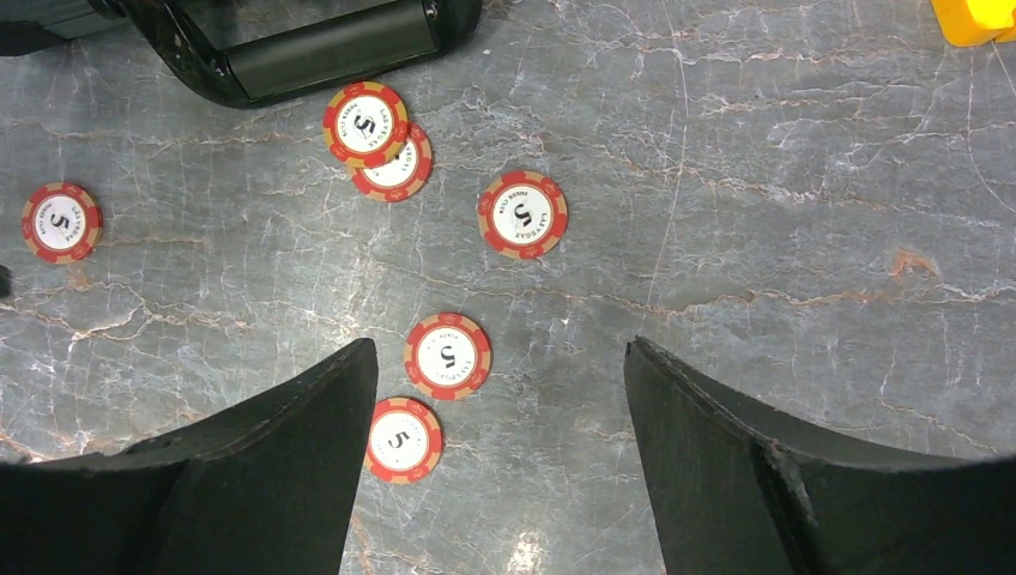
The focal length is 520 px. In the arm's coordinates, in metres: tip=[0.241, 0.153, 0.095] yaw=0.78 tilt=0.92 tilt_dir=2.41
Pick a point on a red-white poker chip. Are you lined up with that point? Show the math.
Red-white poker chip: pixel (407, 437)
Going straight down, the gripper lands at: (516, 332)
Offset right in the picture ≈ -0.050 m
Offset up in the picture ≈ -0.049 m
Picture right, in the arm's axes = (cos(yaw), sin(yaw)) = (cos(0.78), sin(0.78)) = (0.711, 0.703)
Picture up, in the arm's axes = (-sin(yaw), cos(yaw)) = (-0.703, 0.711)
Move = offset right * picture right + offset up * picture up = -0.050 * (0.711, 0.703) + (-0.049) * (-0.703, 0.711) = (-0.001, -0.070) m
New position = tip + move = (0.241, 0.153) + (-0.001, -0.070) = (0.240, 0.083) m
Distance to move = sqrt((-0.001)^2 + (-0.070)^2) = 0.070 m
Lined up (within 0.02 m)? 0.070 >= 0.02, so no
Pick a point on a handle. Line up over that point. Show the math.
Handle: pixel (340, 50)
Going straight down, the gripper lands at: (516, 332)
Offset right in the picture ≈ -0.074 m
Offset up in the picture ≈ 0.121 m
Picture right, in the arm's axes = (cos(yaw), sin(yaw)) = (cos(0.78), sin(0.78)) = (0.711, 0.703)
Picture up, in the arm's axes = (-sin(yaw), cos(yaw)) = (-0.703, 0.711)
Move = offset right * picture right + offset up * picture up = -0.074 * (0.711, 0.703) + 0.121 * (-0.703, 0.711) = (-0.138, 0.034) m
New position = tip + move = (0.241, 0.153) + (-0.138, 0.034) = (0.103, 0.187) m
Distance to move = sqrt((-0.138)^2 + 0.034^2) = 0.142 m
Lined up before the move (within 0.02 m)? 0.142 >= 0.02, so no
